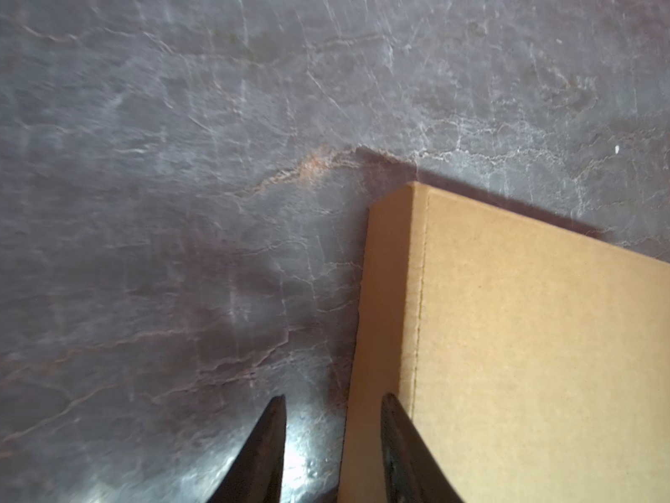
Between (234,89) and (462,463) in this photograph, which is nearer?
(462,463)

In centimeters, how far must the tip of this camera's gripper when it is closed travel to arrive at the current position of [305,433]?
4.2

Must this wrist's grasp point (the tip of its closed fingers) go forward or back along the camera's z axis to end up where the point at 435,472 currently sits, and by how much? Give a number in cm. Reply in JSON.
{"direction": "back", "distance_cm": 3.0}

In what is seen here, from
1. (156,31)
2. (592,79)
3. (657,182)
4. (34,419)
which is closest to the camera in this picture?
(34,419)

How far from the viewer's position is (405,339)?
0.337 ft

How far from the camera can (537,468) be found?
11.8 centimetres

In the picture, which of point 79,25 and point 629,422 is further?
point 629,422

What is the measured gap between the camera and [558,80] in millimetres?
218

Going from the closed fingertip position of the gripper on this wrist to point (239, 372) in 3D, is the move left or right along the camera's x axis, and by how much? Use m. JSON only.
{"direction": "left", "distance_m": 0.038}

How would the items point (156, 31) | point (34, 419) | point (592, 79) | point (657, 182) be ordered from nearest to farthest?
point (34, 419) → point (156, 31) → point (592, 79) → point (657, 182)

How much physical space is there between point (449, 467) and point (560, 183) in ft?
0.663

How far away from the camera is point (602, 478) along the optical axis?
0.133 m

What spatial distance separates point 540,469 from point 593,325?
69 millimetres

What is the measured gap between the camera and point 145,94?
11.3cm

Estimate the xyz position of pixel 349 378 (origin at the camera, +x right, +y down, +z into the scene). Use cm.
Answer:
(0.7, 5.6, 13.5)

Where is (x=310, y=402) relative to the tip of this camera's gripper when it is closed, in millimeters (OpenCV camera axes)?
(-10, 13, 33)

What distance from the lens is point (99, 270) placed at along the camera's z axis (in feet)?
0.338

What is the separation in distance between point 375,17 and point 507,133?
0.362 ft

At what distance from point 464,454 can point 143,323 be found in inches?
5.05

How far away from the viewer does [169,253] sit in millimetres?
112

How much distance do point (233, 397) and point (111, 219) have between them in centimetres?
8.1

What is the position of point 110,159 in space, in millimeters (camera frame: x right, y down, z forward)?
(-86, -33, 107)

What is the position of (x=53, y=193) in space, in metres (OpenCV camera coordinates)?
(-0.101, -0.019, 0.100)

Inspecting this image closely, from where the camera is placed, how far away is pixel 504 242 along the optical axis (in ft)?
0.403

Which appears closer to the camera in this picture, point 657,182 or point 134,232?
point 134,232

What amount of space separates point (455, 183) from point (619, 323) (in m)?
0.107

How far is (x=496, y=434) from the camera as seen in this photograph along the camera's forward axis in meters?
0.112
